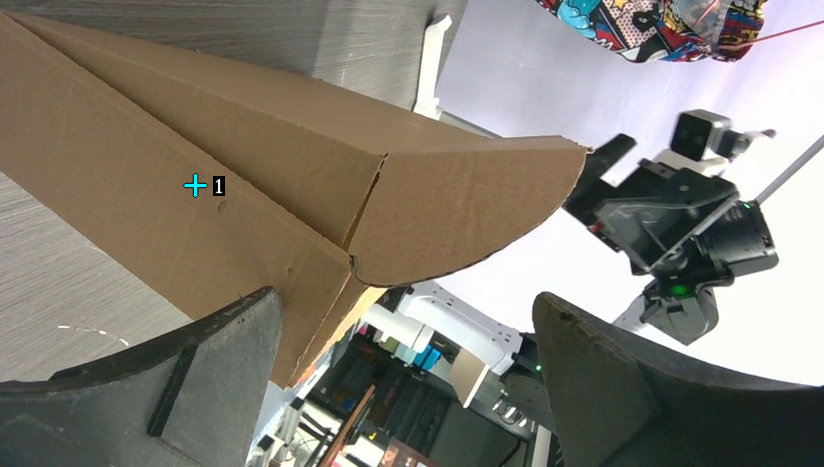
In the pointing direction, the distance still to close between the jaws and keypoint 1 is 28 mm.
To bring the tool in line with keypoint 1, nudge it left.
